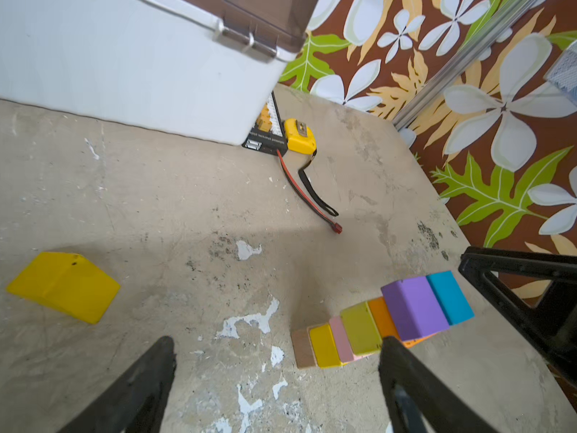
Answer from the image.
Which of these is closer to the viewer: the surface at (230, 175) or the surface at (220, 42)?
the surface at (220, 42)
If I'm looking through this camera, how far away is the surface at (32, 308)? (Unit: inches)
6.0 inches
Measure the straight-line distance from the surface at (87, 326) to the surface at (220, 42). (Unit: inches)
9.0 inches
